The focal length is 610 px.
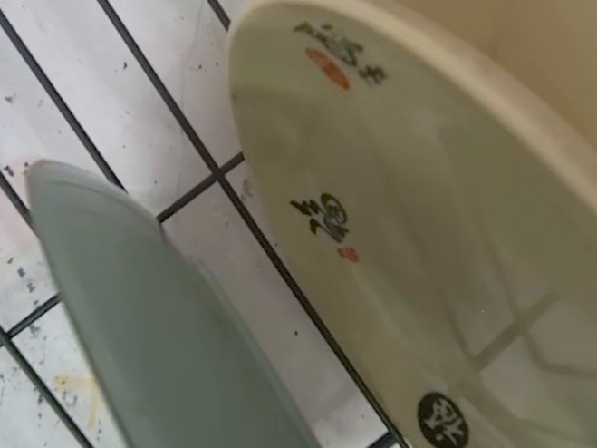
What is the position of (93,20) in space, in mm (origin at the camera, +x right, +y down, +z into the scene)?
(-65, -60, 189)

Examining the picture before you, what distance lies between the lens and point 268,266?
0.683 ft

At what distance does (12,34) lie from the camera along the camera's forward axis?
18.5 centimetres

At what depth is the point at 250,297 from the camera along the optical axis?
0.684ft

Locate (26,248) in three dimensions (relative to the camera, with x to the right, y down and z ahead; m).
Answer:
(-0.089, 0.008, 0.195)

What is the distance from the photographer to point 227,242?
0.672 feet

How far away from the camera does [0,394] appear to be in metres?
0.200

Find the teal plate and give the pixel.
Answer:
(168,347)

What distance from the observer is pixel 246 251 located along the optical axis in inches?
8.12

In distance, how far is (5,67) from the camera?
0.187 m

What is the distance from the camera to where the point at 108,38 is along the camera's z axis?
0.624 feet
